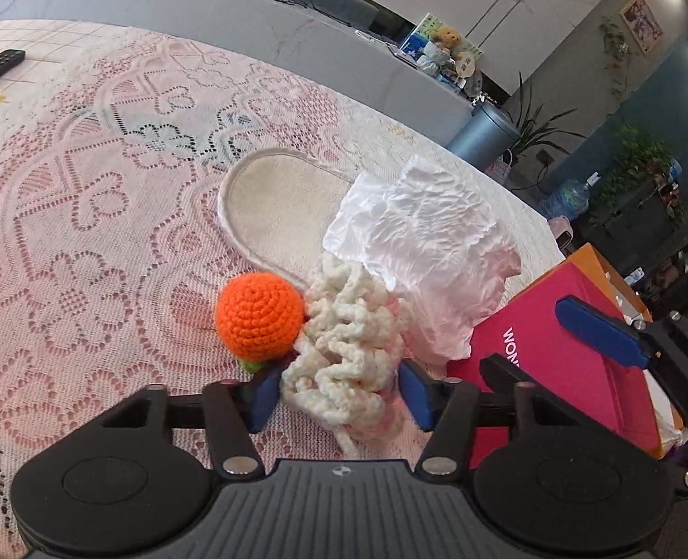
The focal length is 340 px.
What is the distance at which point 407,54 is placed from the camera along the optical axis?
1.46 metres

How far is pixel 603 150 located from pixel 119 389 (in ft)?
9.61

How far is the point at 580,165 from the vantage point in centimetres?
204.0

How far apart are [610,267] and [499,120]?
1404 mm

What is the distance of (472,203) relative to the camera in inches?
7.22

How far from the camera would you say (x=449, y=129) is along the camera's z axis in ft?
5.34

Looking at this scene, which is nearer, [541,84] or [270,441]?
[270,441]

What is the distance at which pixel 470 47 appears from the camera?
1.42 m

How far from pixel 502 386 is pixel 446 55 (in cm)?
180.1

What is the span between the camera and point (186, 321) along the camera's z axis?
16.0cm

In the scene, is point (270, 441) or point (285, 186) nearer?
point (270, 441)

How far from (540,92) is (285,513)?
235.7 cm

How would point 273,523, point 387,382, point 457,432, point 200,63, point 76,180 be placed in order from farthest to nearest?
point 200,63 > point 76,180 > point 387,382 > point 457,432 > point 273,523

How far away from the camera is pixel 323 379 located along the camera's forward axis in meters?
0.12

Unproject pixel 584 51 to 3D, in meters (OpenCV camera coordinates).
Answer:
(1.492, -1.422, 1.327)

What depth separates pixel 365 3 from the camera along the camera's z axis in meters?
1.28

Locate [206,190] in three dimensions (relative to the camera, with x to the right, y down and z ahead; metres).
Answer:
(-0.094, -0.062, 0.214)

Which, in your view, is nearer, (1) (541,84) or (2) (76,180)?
(2) (76,180)

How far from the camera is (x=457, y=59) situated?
1.45 metres

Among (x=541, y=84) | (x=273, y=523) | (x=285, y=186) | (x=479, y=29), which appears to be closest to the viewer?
(x=273, y=523)

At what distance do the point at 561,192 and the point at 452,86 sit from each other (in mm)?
1284

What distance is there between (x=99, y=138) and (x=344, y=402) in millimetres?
244

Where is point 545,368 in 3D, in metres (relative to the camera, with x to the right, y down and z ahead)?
(0.114, 0.049, 0.163)
